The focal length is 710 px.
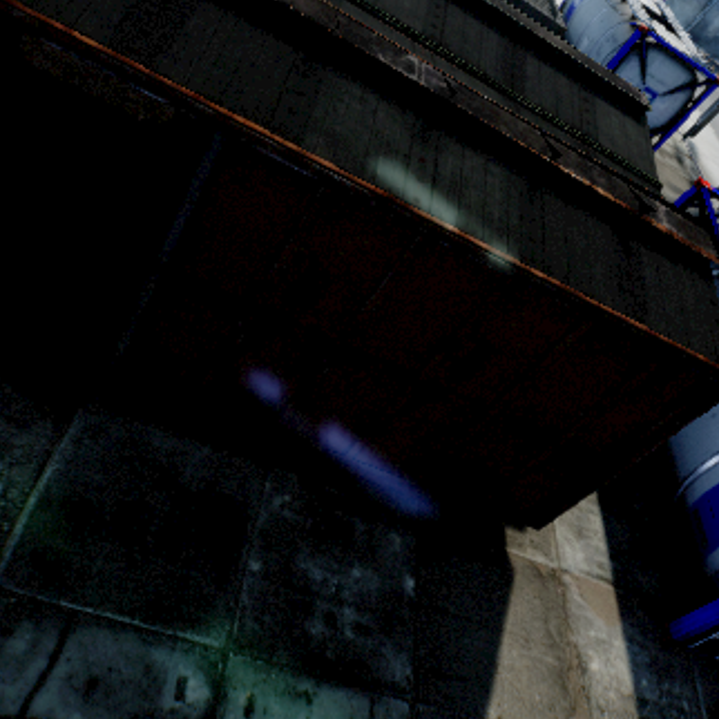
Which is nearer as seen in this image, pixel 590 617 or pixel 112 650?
pixel 112 650

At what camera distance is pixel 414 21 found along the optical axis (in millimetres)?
7940

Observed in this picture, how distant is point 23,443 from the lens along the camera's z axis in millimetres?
6674

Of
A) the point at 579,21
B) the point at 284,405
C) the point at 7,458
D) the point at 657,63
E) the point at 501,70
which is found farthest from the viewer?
the point at 579,21

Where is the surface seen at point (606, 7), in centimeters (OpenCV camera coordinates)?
(764, -1089, 2089)

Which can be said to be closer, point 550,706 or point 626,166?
point 550,706

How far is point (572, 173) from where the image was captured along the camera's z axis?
21.6ft

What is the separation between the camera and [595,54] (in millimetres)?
19981

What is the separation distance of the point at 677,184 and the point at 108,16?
20.2 metres

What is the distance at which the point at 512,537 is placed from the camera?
8.89 meters

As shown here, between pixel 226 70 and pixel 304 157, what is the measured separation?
875 millimetres

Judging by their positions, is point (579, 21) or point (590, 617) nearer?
point (590, 617)

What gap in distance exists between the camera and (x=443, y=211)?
18.4ft

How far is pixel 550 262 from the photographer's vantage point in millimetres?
5973

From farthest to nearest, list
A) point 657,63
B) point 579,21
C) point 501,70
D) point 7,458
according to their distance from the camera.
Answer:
1. point 579,21
2. point 657,63
3. point 501,70
4. point 7,458

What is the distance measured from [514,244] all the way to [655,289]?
1.69 m

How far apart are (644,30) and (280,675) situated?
719 inches

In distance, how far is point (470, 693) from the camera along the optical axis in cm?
733

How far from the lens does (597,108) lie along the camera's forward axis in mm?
9106

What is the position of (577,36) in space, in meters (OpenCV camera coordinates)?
(7.00, -10.37, 21.78)

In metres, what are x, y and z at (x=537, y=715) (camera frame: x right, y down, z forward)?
(1.86, 3.64, 7.55)

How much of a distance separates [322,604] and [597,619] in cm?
370

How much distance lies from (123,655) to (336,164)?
4261 mm
